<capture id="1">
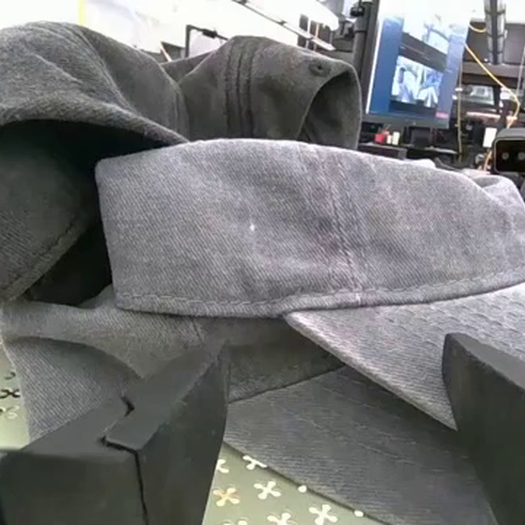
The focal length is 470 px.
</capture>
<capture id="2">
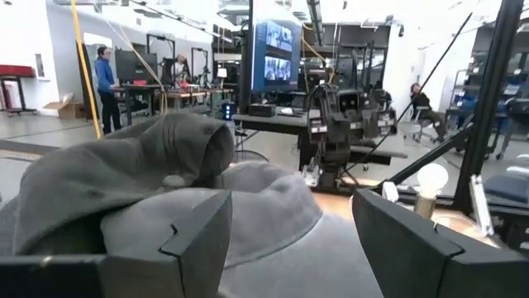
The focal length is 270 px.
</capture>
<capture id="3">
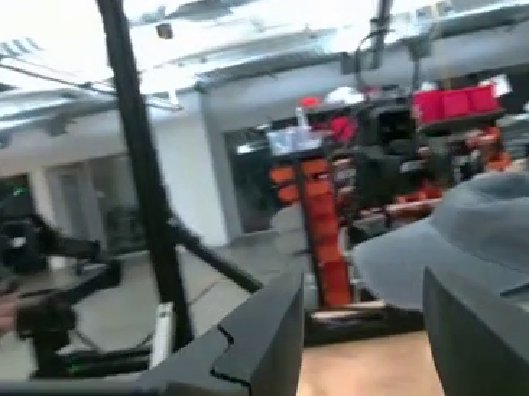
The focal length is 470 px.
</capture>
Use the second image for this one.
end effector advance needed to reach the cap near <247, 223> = 4.9 cm
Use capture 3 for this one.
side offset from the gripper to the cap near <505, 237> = right by 13.4 cm
